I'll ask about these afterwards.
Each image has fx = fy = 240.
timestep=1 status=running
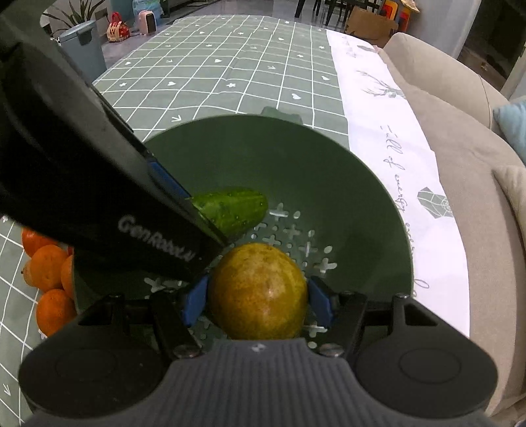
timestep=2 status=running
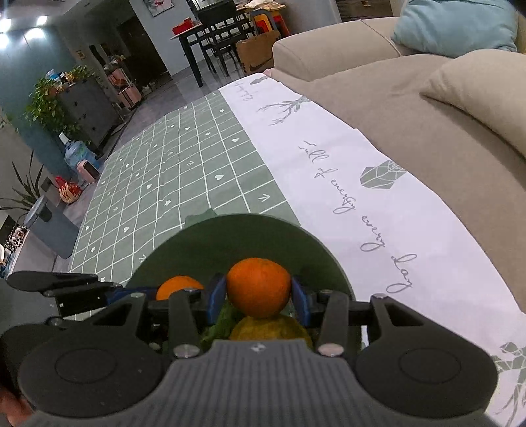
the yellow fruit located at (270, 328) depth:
14.9 centimetres
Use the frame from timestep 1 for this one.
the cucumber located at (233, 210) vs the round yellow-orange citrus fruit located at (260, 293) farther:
The cucumber
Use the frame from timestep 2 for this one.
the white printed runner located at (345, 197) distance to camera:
26.8 centimetres
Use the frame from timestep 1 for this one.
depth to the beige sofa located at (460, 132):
35.5 centimetres
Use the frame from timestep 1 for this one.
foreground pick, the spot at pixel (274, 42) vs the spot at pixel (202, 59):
The spot at pixel (202, 59)
